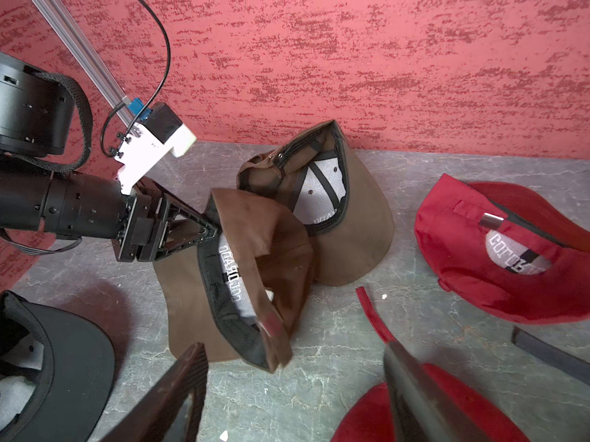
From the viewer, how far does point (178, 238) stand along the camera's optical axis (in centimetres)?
29.1

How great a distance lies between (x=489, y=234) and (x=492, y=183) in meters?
0.069

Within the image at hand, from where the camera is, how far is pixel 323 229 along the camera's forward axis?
380 millimetres

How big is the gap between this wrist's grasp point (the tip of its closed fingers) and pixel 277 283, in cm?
18.7

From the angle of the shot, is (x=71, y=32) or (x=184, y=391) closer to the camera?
(x=184, y=391)

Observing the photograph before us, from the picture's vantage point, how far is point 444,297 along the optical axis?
0.319m

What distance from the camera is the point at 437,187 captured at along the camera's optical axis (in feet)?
1.065

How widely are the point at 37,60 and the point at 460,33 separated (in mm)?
776

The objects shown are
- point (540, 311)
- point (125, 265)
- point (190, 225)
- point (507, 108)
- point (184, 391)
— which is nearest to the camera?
point (184, 391)

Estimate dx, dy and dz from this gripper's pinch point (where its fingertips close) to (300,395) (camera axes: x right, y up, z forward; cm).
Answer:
(0.6, -13.7, 19.2)

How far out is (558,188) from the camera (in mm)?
373

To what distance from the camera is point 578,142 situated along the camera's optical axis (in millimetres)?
375

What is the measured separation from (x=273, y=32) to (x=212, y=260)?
13.89 inches

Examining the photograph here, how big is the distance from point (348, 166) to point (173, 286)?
302 mm

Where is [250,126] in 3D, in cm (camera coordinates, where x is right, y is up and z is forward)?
(-10.4, 20.8, 57.6)

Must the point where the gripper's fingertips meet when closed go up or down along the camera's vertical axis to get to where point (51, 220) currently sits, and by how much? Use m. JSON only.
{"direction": "up", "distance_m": 0.050}

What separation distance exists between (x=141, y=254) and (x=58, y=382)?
0.226 m

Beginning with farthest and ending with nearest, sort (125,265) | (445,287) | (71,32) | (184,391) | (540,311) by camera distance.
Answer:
(71,32)
(125,265)
(445,287)
(540,311)
(184,391)

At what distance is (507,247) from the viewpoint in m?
0.325

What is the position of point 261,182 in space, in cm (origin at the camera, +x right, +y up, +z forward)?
(-5.3, 5.7, 38.7)

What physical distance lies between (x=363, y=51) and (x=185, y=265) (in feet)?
1.326

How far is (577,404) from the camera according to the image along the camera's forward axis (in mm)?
243

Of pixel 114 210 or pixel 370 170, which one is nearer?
pixel 114 210

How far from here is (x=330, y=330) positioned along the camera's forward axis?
1.054ft

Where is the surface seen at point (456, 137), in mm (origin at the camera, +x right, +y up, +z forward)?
(281, 136, 432)

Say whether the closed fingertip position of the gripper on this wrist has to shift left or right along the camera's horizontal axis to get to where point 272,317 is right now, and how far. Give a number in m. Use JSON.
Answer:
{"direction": "left", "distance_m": 0.022}
